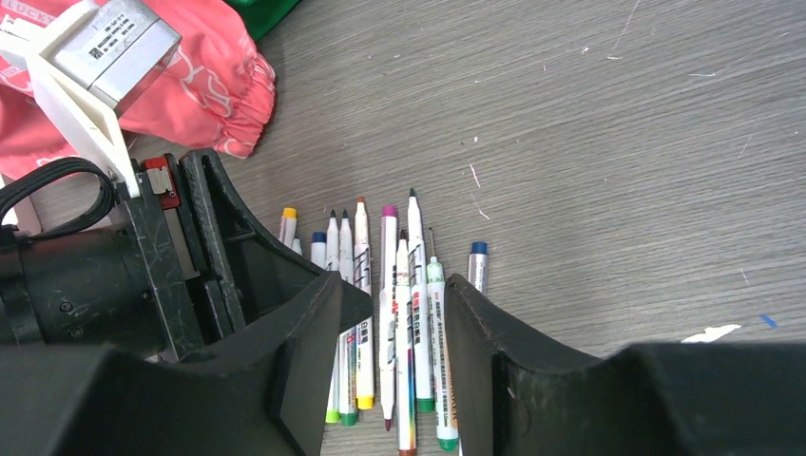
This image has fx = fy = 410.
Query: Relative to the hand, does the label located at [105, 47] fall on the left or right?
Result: Left
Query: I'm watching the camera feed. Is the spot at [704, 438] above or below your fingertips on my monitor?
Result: Below
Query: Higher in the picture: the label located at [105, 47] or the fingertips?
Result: The label located at [105, 47]
